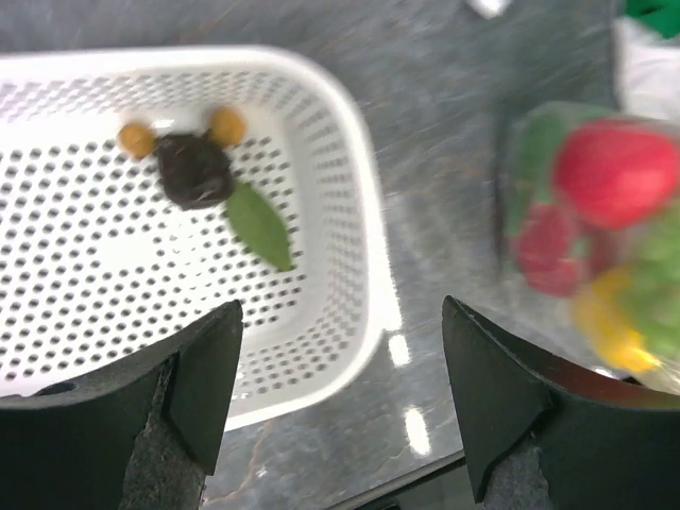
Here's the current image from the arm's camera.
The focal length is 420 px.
What's the distance from my viewpoint to the point at (235, 162) (mm)? -> Roughly 331 mm.
Please identify which of the point at (94, 410) and the point at (300, 434) is nearest the camera. -> The point at (94, 410).
What's the range from the camera to the point at (52, 245) (mm)? -> Roughly 306 mm.
Let me know whether the point at (304, 141) is farther from the camera than 700 mm. -> No.
depth of the point at (323, 352)
Use mm. -> Roughly 323 mm.
i need the depth for the point at (451, 21)
Use mm. -> Roughly 362 mm.
